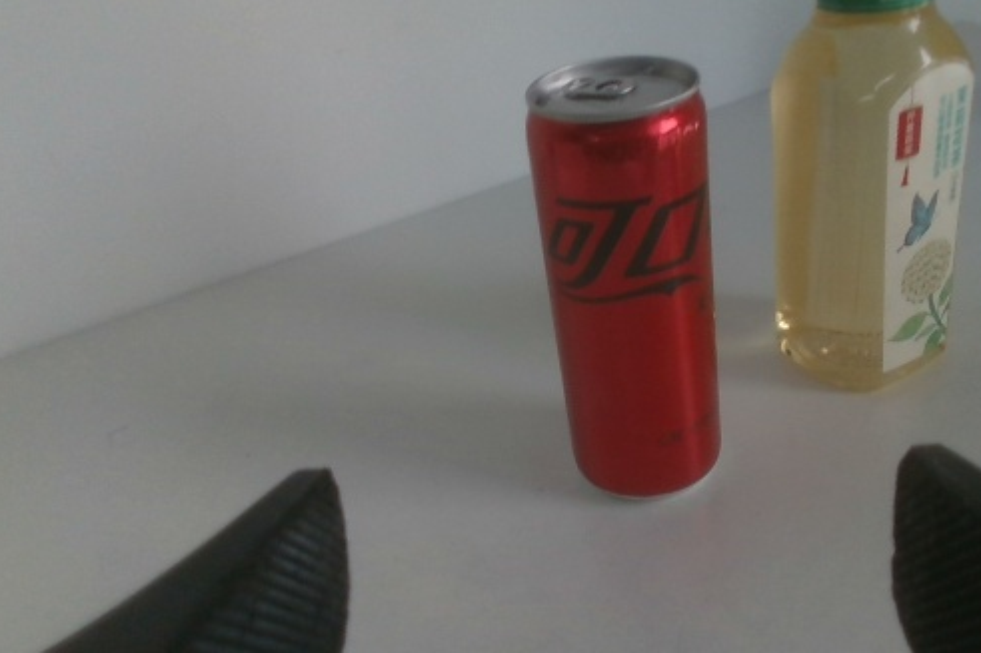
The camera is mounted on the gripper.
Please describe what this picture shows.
The picture shows a red beverage can and a bottle of pale yellow liquid standing on a light-coloured surface beside a pale wall, with two dark, ridged gripper fingers visible at the lower edges.
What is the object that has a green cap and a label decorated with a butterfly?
It is a clear bottle containing a pale yellow liquid.
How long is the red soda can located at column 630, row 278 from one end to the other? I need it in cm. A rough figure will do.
16
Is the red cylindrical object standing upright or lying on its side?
The red cylindrical object is standing upright.
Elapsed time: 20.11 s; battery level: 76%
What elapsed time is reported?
The reported elapsed time is 20.11 s.
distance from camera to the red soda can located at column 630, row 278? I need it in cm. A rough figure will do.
28
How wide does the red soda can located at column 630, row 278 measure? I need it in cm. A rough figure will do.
5
